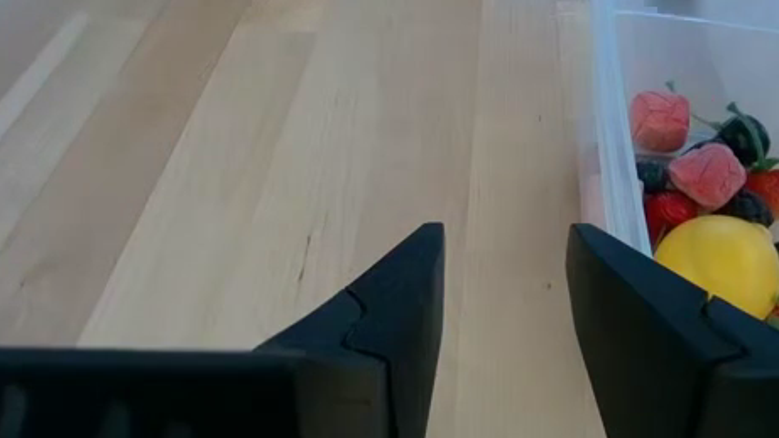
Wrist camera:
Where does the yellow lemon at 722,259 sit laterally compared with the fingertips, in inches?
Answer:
Right 4.0 inches
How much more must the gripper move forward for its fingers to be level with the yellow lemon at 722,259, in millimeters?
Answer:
About 95 millimeters
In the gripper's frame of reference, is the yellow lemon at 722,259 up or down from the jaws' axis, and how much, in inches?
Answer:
Down 2.3 inches
